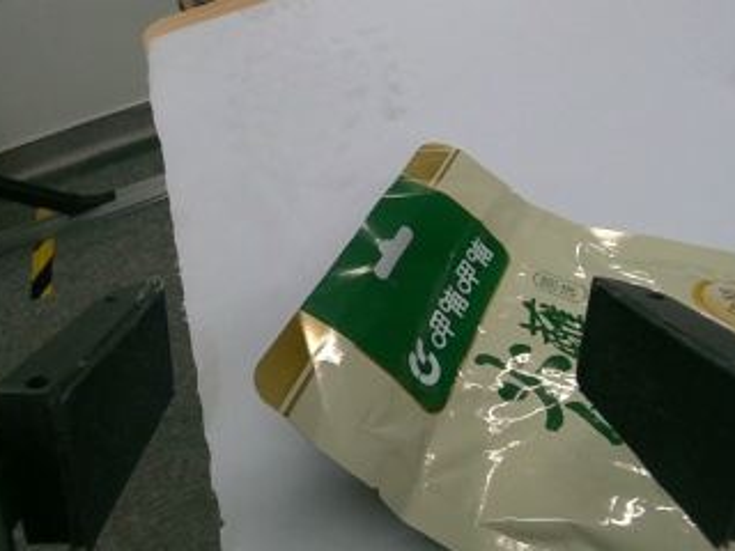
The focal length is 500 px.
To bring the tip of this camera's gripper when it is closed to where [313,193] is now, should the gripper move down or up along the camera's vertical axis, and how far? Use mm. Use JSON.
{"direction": "up", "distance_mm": 44}

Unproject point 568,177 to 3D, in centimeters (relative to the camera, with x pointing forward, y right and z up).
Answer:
(21.4, 8.3, 4.1)

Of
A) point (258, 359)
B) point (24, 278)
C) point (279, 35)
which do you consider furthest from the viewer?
point (24, 278)

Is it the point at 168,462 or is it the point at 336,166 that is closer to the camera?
the point at 336,166

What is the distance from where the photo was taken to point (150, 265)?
3.511 ft

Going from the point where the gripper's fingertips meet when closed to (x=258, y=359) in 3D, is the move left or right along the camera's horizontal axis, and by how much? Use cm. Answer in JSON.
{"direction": "left", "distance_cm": 3.8}

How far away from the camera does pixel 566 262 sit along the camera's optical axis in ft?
0.61

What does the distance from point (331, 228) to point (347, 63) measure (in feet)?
0.44

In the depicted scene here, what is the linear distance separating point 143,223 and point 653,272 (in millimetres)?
1174

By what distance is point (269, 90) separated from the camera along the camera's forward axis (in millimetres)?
286

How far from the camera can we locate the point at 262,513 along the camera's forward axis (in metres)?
0.14

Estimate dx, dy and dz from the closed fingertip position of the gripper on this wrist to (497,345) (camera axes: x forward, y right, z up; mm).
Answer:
(54, 42, -16)

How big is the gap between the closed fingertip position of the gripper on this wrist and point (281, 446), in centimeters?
6.6

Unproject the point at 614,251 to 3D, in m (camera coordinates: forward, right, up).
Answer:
(0.188, 0.089, 0.009)

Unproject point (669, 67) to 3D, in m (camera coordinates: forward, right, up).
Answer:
(0.253, 0.146, 0.101)

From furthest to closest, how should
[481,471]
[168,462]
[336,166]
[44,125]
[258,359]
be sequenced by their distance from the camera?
[44,125] > [168,462] > [336,166] > [258,359] > [481,471]

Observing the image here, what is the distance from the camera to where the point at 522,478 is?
142 millimetres

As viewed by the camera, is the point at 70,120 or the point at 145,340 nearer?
the point at 145,340

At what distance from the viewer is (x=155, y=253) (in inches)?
43.02

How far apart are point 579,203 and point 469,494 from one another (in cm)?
12.4

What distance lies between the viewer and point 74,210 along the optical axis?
46.52 inches

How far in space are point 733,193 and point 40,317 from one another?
1182mm

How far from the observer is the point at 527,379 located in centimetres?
16.0

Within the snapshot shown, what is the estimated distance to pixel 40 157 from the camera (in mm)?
1316

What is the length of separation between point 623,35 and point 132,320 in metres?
0.29

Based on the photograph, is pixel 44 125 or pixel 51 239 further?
pixel 44 125
